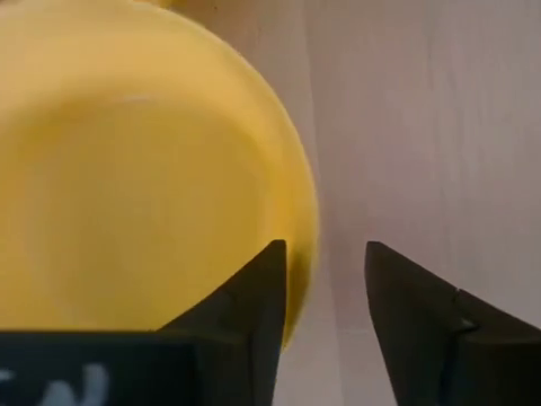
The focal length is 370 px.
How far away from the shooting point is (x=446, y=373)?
0.06 metres

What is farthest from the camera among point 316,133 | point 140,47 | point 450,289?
point 316,133

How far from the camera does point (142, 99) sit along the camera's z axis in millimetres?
127

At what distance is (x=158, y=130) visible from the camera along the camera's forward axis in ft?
0.42

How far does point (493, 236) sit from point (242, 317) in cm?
10.9

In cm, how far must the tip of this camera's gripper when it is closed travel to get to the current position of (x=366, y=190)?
3.6

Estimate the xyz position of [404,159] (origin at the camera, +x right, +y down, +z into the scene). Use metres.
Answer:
(0.049, -0.016, 0.131)

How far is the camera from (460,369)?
5.7cm

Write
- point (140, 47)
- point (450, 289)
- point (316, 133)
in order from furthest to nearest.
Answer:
point (316, 133)
point (140, 47)
point (450, 289)

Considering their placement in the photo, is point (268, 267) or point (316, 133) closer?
point (268, 267)

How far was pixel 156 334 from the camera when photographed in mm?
35

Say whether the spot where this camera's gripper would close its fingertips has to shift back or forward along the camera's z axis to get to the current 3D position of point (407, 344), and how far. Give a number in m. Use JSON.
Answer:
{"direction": "back", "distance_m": 0.032}

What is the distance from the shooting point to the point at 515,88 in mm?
131

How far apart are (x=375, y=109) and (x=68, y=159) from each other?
11.0 cm

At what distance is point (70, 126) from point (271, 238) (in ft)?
0.26

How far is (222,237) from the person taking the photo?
0.13 m

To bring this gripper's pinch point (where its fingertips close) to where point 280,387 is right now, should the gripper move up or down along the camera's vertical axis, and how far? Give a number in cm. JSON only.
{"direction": "down", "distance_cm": 4.6}

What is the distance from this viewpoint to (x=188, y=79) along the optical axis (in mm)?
116

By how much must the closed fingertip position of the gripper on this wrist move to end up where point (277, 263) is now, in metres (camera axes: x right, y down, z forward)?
(-0.016, -0.004, -0.022)

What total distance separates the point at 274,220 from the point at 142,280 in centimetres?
5.0

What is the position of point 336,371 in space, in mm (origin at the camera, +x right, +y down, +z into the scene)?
(23, 59, 127)

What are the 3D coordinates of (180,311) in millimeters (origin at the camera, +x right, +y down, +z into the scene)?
(-31, 37, 127)

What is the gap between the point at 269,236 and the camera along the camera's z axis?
125mm

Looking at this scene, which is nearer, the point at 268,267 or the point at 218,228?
the point at 268,267

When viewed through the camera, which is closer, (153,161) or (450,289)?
(450,289)

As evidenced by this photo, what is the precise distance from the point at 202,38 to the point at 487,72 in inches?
4.16

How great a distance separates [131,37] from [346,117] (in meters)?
0.07
